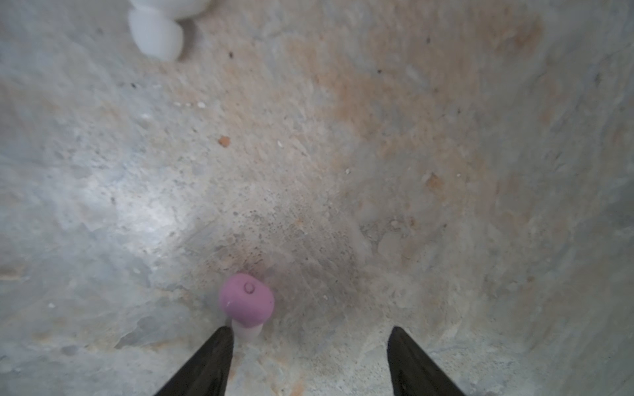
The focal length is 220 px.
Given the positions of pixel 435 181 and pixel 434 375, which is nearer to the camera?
pixel 434 375

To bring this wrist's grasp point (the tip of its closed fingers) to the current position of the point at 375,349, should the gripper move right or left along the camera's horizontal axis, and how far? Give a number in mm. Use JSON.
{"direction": "right", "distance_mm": 36}

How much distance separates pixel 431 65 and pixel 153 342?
151mm

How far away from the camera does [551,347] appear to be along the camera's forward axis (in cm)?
15.2

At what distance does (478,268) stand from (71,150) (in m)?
0.178

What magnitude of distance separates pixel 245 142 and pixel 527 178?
134 millimetres

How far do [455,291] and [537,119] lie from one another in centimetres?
8.5

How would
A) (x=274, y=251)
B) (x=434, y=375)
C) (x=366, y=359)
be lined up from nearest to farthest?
1. (x=434, y=375)
2. (x=274, y=251)
3. (x=366, y=359)

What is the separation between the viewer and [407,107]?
87mm

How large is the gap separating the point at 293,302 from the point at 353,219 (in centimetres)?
4.4

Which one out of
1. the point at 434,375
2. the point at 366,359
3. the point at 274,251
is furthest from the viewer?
the point at 366,359

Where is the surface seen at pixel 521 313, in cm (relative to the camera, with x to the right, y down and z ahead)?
(13.2, 5.9, 13.5)

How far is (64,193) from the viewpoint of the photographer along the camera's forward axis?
0.236 feet

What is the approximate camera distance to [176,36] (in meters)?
0.062

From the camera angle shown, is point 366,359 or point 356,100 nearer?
point 356,100

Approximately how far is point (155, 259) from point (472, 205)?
0.457 ft

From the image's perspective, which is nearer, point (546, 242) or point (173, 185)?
point (173, 185)

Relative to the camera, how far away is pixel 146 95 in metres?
0.070

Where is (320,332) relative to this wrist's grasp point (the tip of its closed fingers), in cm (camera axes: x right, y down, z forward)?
(0.6, 0.4, 1.2)

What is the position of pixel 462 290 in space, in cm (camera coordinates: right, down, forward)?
(8.4, 4.1, 12.0)

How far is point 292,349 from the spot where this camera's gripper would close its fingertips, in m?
0.018

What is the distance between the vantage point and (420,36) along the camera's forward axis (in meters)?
0.081

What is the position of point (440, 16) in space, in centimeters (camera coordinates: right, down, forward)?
(4.9, -6.6, 8.1)

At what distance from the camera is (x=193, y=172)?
3.07 inches

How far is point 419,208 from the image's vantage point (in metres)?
0.101

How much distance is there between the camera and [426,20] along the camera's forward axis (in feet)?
0.263

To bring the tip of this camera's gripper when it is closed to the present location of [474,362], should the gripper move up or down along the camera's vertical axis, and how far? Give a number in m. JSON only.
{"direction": "down", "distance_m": 0.038}
